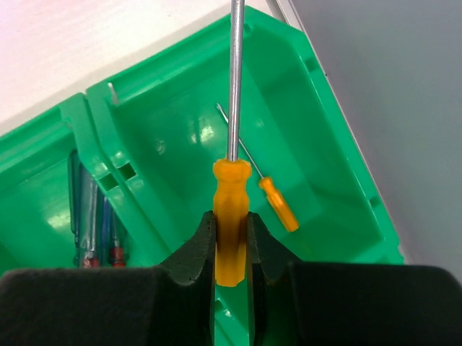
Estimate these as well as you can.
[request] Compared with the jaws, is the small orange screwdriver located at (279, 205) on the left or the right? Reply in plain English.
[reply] Right for the small orange screwdriver located at (279, 205).
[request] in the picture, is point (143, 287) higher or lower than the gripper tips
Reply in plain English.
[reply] Point (143, 287) is lower in the picture.
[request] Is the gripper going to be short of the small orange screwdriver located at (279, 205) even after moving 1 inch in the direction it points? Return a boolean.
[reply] true
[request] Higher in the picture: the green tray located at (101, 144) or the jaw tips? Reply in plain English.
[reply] In the picture, the green tray located at (101, 144) appears higher than the jaw tips.
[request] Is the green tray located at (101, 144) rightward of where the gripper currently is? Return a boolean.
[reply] false
